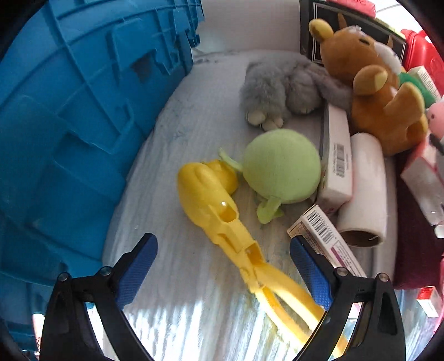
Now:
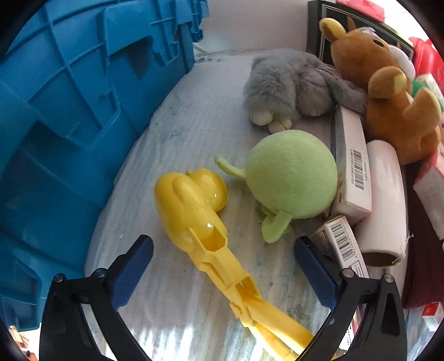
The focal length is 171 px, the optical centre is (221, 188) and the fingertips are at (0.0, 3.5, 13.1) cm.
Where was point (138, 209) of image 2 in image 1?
[151, 202]
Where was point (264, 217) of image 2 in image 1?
[259, 203]
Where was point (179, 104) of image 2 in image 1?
[181, 106]
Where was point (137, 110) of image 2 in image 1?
[144, 115]
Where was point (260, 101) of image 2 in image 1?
[254, 103]
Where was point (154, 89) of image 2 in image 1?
[157, 94]
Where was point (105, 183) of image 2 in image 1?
[121, 182]
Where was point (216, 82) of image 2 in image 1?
[214, 84]
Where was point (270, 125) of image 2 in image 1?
[264, 124]
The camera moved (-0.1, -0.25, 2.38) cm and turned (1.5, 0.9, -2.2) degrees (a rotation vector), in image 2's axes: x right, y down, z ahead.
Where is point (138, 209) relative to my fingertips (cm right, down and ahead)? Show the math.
Same point in image 1: (151, 202)
Lens distortion: small
With the camera's turn undone = (151, 202) rotated by (-1.5, -0.9, 2.2) degrees = (147, 204)
Disparity in x = 147 - 138 = 9 px, too small to triangulate
Depth ~ 14.1 cm
Right of the camera ~ -7.4 cm
Down from the camera ~ 1.9 cm
From the fingertips = (right, down, depth) - fingertips = (-7.4, 1.9, 14.1) - (0.0, 3.5, 13.1) = (-7.4, -1.6, 1.0) cm
Between the fingers? no
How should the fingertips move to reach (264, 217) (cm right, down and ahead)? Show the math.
Same point in image 1: (259, 203)
Lens distortion: small
With the camera's turn undone = (259, 203) rotated by (-1.5, -0.9, 2.2) degrees = (256, 209)
Disparity in x = 256 - 264 = -8 px, too small to triangulate
Depth ~ 12.3 cm
Right of the camera = (x - centre x) * depth / focal length = (264 - 221) * 12.3 / 171 = 3.1 cm
Down from the camera = (y - centre y) * depth / focal length = (217 - 188) * 12.3 / 171 = 2.1 cm
From the fingertips = (right, down, depth) - fingertips = (3.1, 2.1, 12.3) - (0.0, 3.5, 13.1) = (3.1, -1.4, -0.8) cm
Between the fingers? maybe
